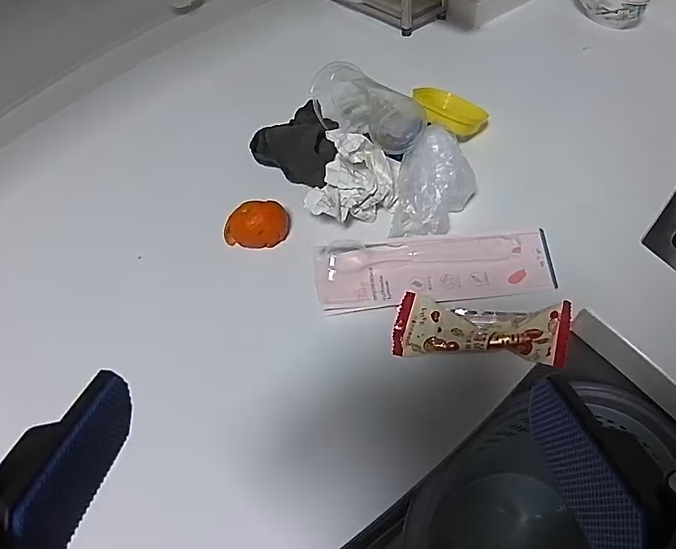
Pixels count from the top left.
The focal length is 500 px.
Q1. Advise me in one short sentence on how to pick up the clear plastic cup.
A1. Grip it gently around its sides so the thin plastic isn't crushed.

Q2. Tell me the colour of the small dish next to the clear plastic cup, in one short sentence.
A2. The small dish is yellow.

Q3. Which is closest to the camera between the pink flat package at 433,270 and the yellow dish at 448,110? Reply in plain English.
A3. That's the pink flat package.

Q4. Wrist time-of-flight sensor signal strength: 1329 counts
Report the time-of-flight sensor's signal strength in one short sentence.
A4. The time-of-flight sensor's signal strength is 1329 counts.

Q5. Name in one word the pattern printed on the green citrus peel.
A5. Orange-coloured

Q6. What's the camera's distance to the orange peel at 257,223? In cm, please. Reply in plain English.
A6. It's roughly 38.2 cm from the lens.

Q7. Compared to pixel 575,467, how much farther from the lens is the red-and-cream snack wrapper at 480,334? In cm, please. Reply in plain English.
A7. I'd say 23.5 cm.

Q8. How far back from the lens is the black rag at 293,151? In cm, please. Reply in plain English.
A8. Depth: 41.7 cm.

